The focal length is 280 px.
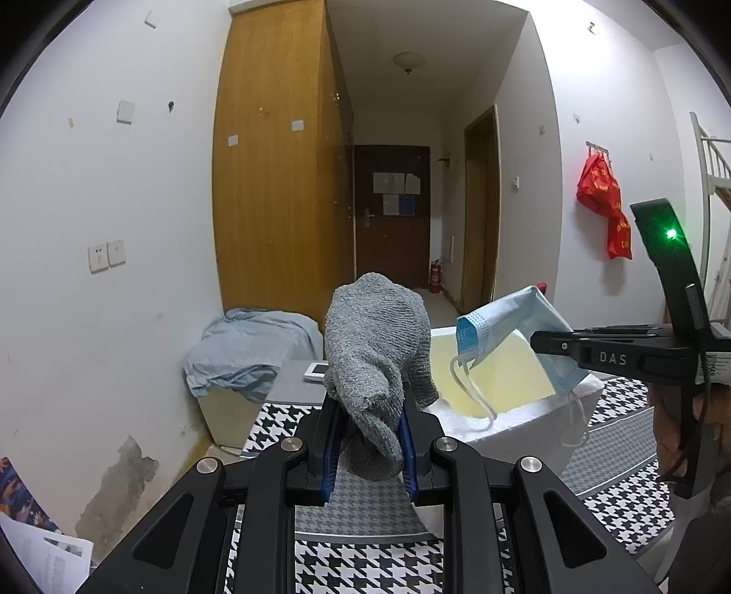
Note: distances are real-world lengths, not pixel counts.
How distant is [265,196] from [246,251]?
0.307 m

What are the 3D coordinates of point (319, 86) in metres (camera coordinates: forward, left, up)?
(1.048, 0.246, 1.173)

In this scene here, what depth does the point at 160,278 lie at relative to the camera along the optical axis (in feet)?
2.959

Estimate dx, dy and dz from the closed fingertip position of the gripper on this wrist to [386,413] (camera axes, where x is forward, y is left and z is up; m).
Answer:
(-0.044, -0.006, 0.004)

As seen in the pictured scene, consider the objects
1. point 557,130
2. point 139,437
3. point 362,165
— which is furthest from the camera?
point 362,165

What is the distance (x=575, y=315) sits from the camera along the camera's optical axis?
1.319m

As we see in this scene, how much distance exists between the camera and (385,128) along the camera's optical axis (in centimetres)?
322.2

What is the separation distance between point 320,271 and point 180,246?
717mm

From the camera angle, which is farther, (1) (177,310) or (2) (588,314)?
(2) (588,314)

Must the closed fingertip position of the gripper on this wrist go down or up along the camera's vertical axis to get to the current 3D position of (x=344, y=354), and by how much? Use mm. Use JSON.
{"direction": "up", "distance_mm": 22}

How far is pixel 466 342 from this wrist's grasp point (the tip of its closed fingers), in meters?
0.089

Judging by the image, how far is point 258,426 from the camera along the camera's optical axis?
38.5cm

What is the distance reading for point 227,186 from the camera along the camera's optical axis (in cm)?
122.7

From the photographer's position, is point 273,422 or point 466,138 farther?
point 466,138

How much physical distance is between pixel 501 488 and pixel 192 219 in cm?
144.9

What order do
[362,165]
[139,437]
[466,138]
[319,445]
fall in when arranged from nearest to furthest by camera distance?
[319,445] → [139,437] → [466,138] → [362,165]

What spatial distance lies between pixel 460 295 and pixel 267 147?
244.2 cm

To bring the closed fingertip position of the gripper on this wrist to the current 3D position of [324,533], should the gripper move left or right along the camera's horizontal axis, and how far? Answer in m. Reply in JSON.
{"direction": "left", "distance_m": 0.045}

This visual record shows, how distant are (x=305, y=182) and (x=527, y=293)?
1285 mm

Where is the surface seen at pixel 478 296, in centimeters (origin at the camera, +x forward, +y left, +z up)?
(285.8, -118.4, 22.9)

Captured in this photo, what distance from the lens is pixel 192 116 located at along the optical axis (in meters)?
0.885

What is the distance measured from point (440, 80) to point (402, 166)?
1.428 metres

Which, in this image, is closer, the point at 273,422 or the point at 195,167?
the point at 273,422

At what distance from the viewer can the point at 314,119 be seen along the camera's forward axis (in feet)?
3.648

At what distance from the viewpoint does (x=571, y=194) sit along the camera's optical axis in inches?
42.93

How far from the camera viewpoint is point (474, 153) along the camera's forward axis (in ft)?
7.649

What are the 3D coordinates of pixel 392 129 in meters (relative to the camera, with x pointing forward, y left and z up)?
(3.223, -0.341, 2.584)
